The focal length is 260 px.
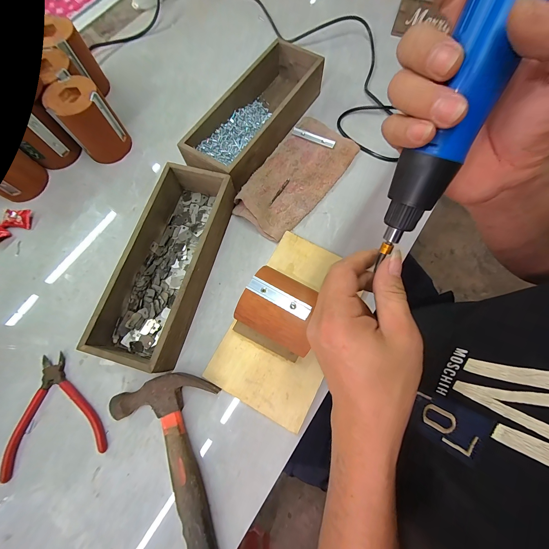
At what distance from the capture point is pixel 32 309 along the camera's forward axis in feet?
1.263

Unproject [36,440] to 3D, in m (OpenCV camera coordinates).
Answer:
(-0.309, 0.216, 0.333)

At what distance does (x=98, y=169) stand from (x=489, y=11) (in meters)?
0.543

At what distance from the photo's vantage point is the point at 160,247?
399 millimetres

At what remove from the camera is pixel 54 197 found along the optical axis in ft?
1.466

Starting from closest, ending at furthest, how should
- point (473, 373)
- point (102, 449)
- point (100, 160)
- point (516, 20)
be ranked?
point (516, 20) → point (473, 373) → point (102, 449) → point (100, 160)

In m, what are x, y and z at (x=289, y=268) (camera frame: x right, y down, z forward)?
(0.023, -0.009, 0.389)

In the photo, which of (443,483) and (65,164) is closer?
(443,483)

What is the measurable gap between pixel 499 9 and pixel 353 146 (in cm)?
34.4

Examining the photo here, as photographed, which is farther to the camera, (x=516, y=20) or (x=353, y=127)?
(x=353, y=127)

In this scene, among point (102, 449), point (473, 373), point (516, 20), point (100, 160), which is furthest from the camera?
point (100, 160)

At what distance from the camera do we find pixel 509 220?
21.4 centimetres

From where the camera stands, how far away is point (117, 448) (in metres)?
0.329

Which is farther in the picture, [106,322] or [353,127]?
[353,127]

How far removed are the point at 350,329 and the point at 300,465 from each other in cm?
33.7

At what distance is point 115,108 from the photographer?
498 mm

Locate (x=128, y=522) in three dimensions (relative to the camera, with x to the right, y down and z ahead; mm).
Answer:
(-176, 300, 310)

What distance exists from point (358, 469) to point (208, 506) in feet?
0.779

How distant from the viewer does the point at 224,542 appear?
297 millimetres

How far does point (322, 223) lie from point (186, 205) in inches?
8.83

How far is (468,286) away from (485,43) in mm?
1246

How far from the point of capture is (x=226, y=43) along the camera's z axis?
57.1 cm

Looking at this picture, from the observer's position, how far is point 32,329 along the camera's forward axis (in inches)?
14.73
